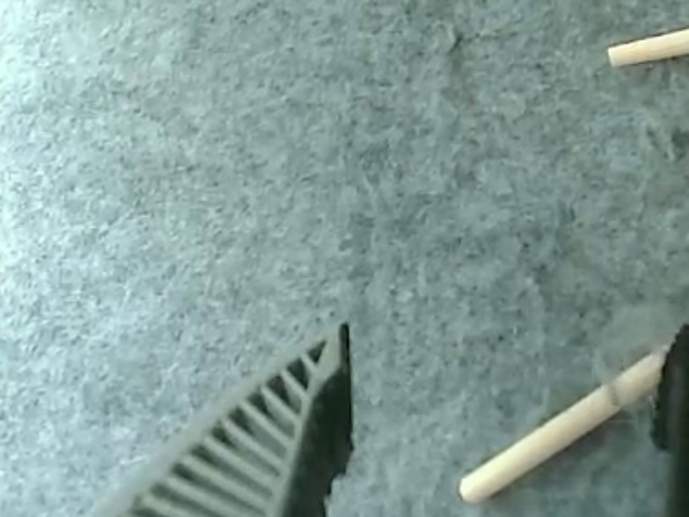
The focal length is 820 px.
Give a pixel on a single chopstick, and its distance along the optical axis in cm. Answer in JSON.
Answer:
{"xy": [563, 422], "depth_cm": 16.3}

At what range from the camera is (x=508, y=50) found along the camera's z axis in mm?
193

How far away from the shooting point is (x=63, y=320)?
22.5cm

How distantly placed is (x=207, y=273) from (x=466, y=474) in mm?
82

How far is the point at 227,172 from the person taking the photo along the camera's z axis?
0.711 feet

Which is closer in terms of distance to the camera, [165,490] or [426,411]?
[165,490]

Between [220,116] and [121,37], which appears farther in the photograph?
[121,37]

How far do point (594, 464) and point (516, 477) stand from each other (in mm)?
16

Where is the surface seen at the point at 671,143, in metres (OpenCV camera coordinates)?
(0.070, -0.025, 0.171)

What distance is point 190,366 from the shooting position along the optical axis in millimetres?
205

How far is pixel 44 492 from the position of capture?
21.2cm

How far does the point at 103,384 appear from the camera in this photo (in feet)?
0.70

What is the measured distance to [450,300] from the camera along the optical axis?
7.19 inches

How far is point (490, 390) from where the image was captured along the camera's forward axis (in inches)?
6.84

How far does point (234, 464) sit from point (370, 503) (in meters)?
0.08

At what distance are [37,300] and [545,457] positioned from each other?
0.464 feet

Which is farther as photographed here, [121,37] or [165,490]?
[121,37]

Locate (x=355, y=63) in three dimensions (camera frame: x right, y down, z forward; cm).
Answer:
(0.3, -5.0, 21.0)
